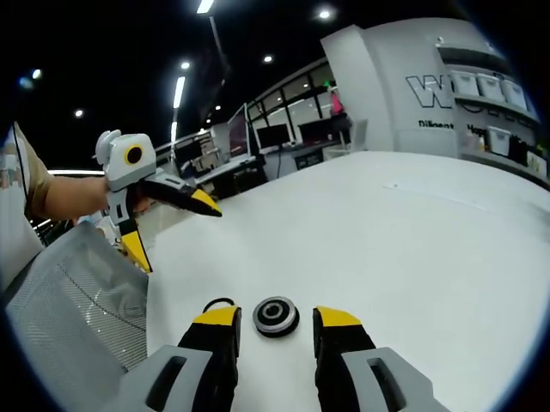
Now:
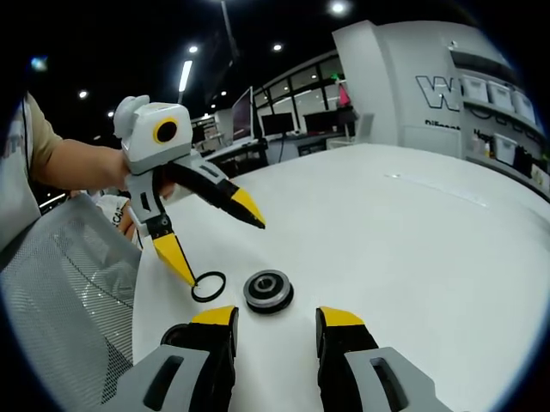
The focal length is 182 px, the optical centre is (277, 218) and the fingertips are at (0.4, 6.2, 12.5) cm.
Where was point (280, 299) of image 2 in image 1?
[287, 324]
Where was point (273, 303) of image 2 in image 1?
[280, 329]
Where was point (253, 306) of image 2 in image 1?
[261, 331]
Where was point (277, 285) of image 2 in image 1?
[283, 312]
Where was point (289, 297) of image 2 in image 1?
[295, 322]
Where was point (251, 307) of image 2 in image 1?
[259, 331]
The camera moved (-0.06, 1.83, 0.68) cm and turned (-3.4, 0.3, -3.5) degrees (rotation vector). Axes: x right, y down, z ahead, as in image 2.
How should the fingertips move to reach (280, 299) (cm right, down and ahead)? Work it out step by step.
Match in image 1: (287, 324)
Lens distortion: too large to triangulate
Estimated depth ≈ 13.9 cm
Right of the camera ≈ 0.3 cm
Down from the camera ≈ 6.6 cm
Offset = (right, down, depth) - fingertips = (0.3, 6.6, 13.9) - (0.4, 6.2, 12.5) = (-0.1, 0.4, 1.4) cm
Between the fingers? maybe
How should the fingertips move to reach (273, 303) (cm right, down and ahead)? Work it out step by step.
Match in image 1: (280, 329)
Lens distortion: too large to triangulate
Estimated depth ≈ 13.7 cm
Right of the camera ≈ -0.3 cm
Down from the camera ≈ 7.0 cm
Offset = (right, down, depth) - fingertips = (-0.3, 7.0, 13.7) - (0.4, 6.2, 12.5) = (-0.7, 0.8, 1.2) cm
Between the fingers? maybe
